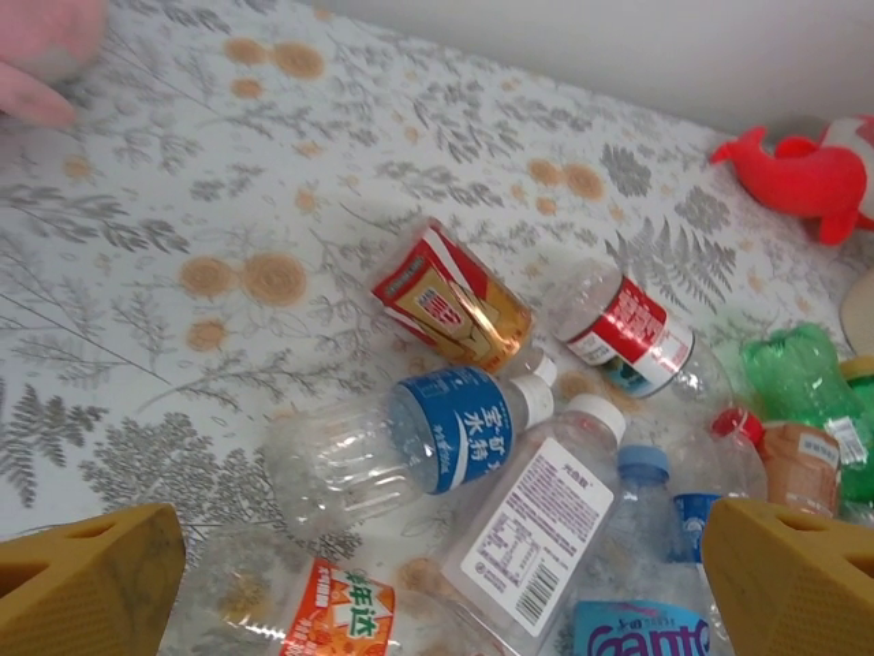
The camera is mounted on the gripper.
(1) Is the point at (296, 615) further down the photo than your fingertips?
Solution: Yes.
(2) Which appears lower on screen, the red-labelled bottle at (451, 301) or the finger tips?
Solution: In the picture, the finger tips appear lower than the red-labelled bottle at (451, 301).
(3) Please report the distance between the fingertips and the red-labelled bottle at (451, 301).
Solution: It measures 22.3 cm.
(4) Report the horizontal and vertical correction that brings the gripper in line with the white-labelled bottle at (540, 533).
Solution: Move 5.5 cm right and 15.1 cm down.
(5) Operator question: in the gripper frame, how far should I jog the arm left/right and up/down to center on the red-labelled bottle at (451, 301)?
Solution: Move the gripper 0.7 cm right and 4.7 cm down.
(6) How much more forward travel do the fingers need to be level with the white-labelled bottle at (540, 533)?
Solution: Still 14.4 cm.
